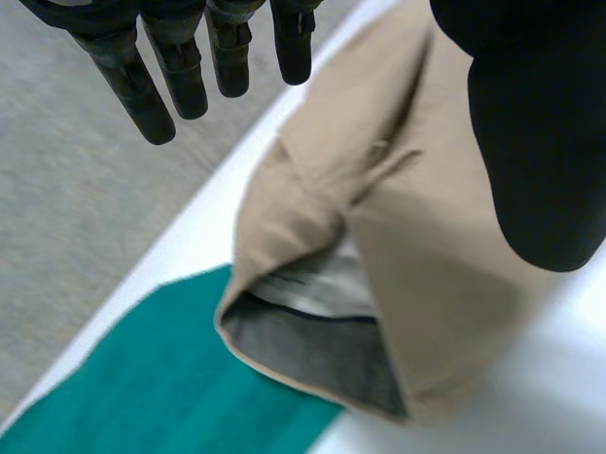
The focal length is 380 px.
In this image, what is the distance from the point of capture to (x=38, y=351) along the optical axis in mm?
581

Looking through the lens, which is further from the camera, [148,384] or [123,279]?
[123,279]

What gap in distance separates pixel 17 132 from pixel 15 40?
0.406 ft

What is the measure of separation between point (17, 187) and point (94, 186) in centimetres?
9.7

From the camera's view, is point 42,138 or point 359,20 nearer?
point 42,138

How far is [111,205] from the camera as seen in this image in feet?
2.010

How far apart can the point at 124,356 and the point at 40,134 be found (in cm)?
38.7

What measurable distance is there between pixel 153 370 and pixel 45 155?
0.417 metres

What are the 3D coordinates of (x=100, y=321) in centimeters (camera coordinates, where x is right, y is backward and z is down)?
(-31.7, -59.6, 14.8)

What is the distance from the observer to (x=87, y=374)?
37.8cm

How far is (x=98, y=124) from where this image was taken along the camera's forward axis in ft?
1.933

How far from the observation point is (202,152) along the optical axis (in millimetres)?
682

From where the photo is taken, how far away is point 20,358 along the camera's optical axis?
1.872 ft

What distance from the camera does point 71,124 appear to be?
57.1cm

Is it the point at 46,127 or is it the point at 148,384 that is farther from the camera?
the point at 46,127

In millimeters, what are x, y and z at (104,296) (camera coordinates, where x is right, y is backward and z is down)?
(-323, -621, 113)

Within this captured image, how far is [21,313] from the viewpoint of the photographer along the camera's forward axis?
0.564 meters

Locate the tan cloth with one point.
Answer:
(422,246)
